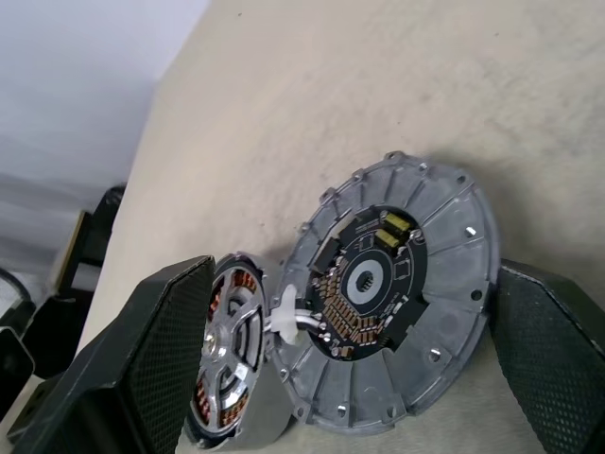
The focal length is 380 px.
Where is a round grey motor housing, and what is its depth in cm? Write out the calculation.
Location: (345, 392)
Edges: (342, 432), (424, 160)
Apparent size = √((424 − 342)² + (432 − 160)²) = 284 px
Real size ≈ 8.4 cm
Distance = focal length × real size / apparent size = 380 × 8.4 / 284 = 11.2 cm
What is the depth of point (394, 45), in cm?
18.9
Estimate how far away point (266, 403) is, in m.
0.14
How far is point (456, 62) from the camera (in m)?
0.15
